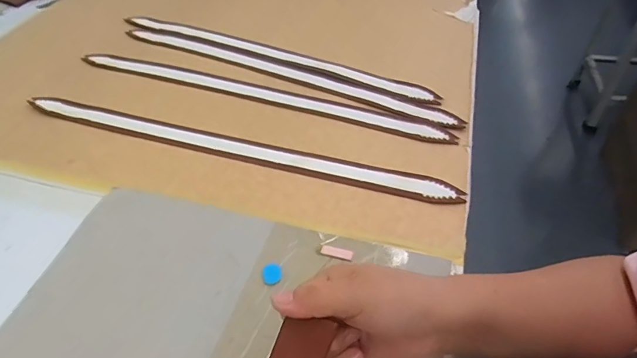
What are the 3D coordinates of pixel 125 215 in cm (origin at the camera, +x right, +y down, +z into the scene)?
(-19.4, 3.7, 43.3)

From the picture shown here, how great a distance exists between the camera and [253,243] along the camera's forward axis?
0.42 metres

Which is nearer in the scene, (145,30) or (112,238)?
(112,238)

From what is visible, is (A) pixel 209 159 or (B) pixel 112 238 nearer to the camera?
(B) pixel 112 238

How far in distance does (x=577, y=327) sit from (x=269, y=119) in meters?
0.40

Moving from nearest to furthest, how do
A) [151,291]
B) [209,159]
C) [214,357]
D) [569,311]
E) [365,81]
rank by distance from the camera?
1. [569,311]
2. [214,357]
3. [151,291]
4. [209,159]
5. [365,81]

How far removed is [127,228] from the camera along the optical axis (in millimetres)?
423

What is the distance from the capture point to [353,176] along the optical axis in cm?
47.5

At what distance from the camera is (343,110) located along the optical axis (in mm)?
561

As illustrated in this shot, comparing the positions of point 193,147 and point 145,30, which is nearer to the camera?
point 193,147

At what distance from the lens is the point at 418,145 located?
51.6 cm

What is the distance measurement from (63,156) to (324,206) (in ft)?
1.06

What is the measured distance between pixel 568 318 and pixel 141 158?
458mm

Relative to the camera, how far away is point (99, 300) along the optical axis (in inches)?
15.05

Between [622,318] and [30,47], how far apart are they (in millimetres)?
841

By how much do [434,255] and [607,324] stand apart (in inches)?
5.63

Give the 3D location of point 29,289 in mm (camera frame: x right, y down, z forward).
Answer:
(-267, 102, 398)

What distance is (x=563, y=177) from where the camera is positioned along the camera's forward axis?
6.228ft

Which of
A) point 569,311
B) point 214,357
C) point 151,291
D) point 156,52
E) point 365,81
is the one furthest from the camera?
point 156,52

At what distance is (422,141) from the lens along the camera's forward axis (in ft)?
1.70

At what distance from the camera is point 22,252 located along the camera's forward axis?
1.397 feet

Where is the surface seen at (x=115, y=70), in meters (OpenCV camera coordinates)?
(-0.306, -0.163, 0.649)

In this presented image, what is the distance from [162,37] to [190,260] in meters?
0.47
